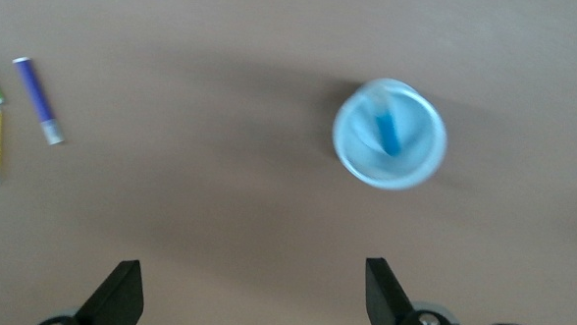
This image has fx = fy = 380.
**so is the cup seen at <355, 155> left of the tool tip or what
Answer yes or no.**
no

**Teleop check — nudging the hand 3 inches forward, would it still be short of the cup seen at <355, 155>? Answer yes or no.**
yes

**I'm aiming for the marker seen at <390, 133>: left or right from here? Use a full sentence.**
To reach the marker seen at <390, 133>, the hand has to go right.

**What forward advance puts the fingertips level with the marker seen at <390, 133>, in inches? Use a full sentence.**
Along where the gripper points, the separation between its tips and the marker seen at <390, 133> is 8.4 inches.

